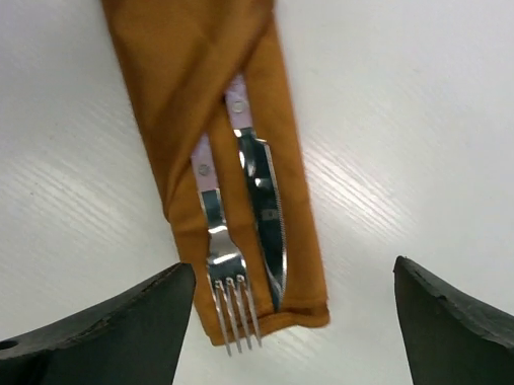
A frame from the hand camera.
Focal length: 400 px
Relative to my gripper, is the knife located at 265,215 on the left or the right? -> For the knife located at 265,215, it's left.
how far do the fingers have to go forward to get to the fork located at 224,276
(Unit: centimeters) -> Roughly 5 centimeters.
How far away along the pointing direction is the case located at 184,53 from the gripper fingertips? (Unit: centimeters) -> Close to 13 centimeters.
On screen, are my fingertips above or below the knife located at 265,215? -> In the image, the fingertips are below the knife located at 265,215.
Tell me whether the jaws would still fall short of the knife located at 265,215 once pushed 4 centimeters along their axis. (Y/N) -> Y.
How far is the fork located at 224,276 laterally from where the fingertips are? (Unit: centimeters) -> I'd say 5 centimeters to the left.
